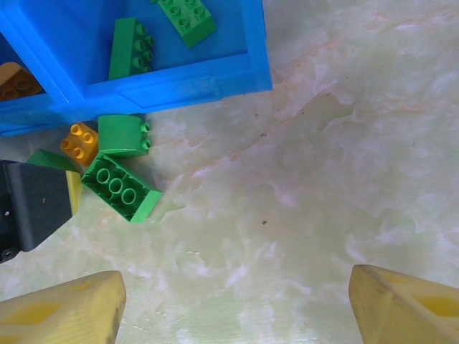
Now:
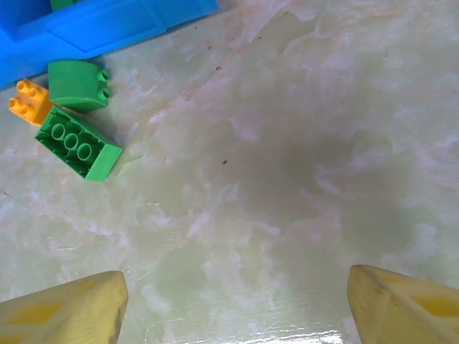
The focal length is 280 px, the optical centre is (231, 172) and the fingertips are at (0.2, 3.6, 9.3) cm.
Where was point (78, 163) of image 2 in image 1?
[121, 205]
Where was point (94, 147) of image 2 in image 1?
[138, 192]
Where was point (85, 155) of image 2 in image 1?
[129, 199]
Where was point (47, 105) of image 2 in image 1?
[95, 150]
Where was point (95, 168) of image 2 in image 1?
[139, 212]
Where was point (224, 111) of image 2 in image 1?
[267, 175]
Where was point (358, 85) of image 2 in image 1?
[388, 168]
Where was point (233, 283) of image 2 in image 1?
[265, 334]
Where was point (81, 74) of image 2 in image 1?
[128, 126]
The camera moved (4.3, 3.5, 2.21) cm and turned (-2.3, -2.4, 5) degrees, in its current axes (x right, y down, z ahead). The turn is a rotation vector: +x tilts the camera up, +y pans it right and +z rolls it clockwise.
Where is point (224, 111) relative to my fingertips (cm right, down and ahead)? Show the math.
Match in image 1: (267, 175)
Lens distortion: small
With the camera's turn undone = (267, 175) rotated by (2.3, 2.4, -5) degrees = (279, 160)
Parallax in x = 279 - 224 = 55 px
Pixels from centre = 279 - 231 = 48 px
Depth = (focal length * move right - pixels from centre * move ahead) / parallax = (280 * 4.3 - 48 * 2.21) / 55 = (1204 - 106.08) / 55 = 1097.92 / 55 = 20.0 cm
Right of the camera = (x - centre x) * depth / focal length = (224 - 231) * 20.0 / 280 = -0.5 cm
Down from the camera = (y - centre y) * depth / focal length = (111 - 172) * 20.0 / 280 = -4.4 cm
Offset = (right, down, depth) - fingertips = (-0.5, -4.4, 20.0) - (0.2, 3.6, 9.3) = (-0.7, -8.0, 10.7) cm
Would closing now pinch that exact spot? no
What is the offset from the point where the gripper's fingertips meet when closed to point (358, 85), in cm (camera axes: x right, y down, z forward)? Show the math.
Match in image 1: (388, 168)
Lens distortion: small
With the camera's turn undone = (388, 168) rotated by (2.3, 2.4, -5) degrees = (403, 142)
Parallax in y = 142 - 85 = 57 px
Pixels from centre = 142 - 172 = -30 px
Depth = (focal length * move down - pixels from centre * move ahead) / parallax = (280 * 3.5 - (-30) * 2.21) / 57 = (980 - (-66.3)) / 57 = 1046.3 / 57 = 18.4 cm
Right of the camera = (x - centre x) * depth / focal length = (358 - 231) * 18.4 / 280 = 8.3 cm
Down from the camera = (y - centre y) * depth / focal length = (85 - 172) * 18.4 / 280 = -5.7 cm
Offset = (right, down, depth) - fingertips = (8.3, -5.7, 18.4) - (0.2, 3.6, 9.3) = (8.1, -9.3, 9.1) cm
Would closing now pinch that exact spot? no
